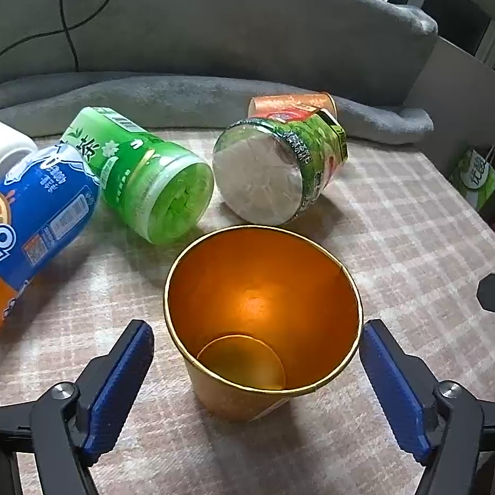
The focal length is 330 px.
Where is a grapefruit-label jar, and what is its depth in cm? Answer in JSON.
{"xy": [278, 170], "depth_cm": 21.6}
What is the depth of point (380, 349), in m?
0.096
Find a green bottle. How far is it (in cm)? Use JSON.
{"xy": [146, 180], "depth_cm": 18.2}
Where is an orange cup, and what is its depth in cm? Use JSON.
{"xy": [263, 319], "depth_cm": 17.0}
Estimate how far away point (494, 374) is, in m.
0.210
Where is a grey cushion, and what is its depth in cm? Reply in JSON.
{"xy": [135, 20], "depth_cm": 26.4}
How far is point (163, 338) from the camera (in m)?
0.178
